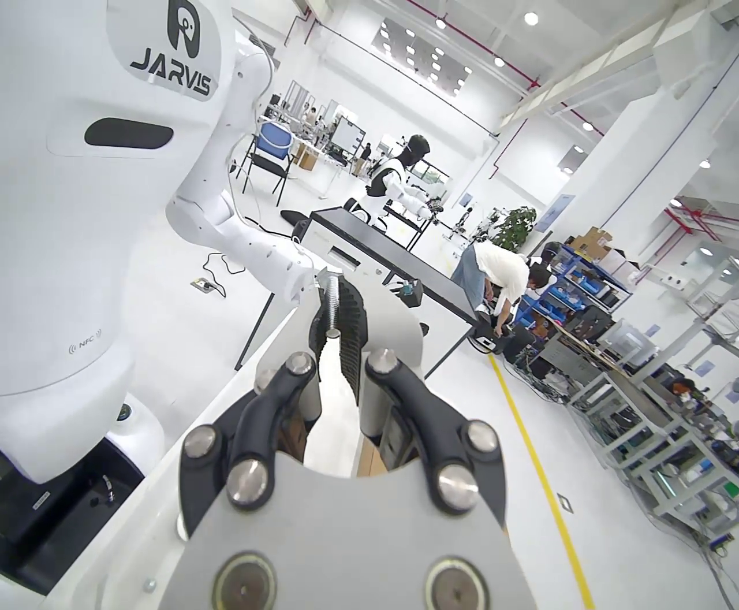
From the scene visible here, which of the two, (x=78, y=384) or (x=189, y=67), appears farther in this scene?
(x=78, y=384)

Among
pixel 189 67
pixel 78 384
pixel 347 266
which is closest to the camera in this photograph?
pixel 189 67

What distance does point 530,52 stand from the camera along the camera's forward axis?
454.1cm

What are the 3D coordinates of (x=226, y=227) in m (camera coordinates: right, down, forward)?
(-0.238, -0.128, 0.524)

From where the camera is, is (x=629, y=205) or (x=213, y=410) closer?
(x=213, y=410)

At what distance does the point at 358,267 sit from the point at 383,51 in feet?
22.777

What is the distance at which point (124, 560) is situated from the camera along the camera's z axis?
0.897 ft

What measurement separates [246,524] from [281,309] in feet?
3.925

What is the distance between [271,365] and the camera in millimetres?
90

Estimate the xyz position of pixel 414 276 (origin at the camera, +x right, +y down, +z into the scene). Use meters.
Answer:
(0.217, -0.069, 0.993)

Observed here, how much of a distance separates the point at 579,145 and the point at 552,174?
0.743 metres

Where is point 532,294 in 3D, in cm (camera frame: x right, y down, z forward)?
(223.9, -1.9, 337.8)

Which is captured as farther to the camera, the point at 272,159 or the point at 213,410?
the point at 272,159

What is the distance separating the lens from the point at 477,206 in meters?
6.243

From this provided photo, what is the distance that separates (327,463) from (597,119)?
23.498ft

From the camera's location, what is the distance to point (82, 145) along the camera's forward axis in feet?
0.551

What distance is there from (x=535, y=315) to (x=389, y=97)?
5364mm

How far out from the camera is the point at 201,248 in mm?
2193

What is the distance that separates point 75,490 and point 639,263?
5.965 m

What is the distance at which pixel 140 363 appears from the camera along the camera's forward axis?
1260 millimetres

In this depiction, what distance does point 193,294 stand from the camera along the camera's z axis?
1767mm

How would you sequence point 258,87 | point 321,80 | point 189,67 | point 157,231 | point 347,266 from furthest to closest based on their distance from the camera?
point 321,80 → point 157,231 → point 347,266 → point 258,87 → point 189,67

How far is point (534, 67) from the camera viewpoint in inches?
190.87
